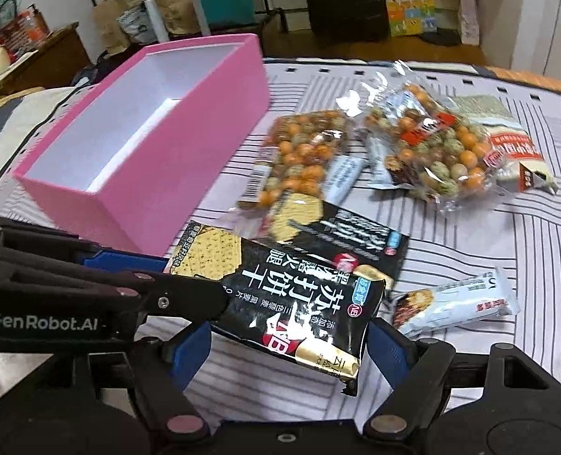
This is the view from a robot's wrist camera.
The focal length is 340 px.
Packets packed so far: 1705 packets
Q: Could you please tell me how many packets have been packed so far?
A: So far, 1705 packets have been packed.
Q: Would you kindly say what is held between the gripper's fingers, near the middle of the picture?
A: A black and gold snack packet.
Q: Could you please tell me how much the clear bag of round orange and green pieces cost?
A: I'm sorry, but I can't tell its price from the photo.
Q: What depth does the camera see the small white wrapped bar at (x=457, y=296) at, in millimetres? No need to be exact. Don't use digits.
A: two hundred fourteen millimetres
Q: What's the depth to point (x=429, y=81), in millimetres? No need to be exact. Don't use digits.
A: four hundred twenty-nine millimetres
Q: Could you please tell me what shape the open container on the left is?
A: It is rectangular.
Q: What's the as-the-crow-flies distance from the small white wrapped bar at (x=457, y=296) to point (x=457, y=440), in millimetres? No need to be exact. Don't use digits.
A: one hundred ninety-three millimetres
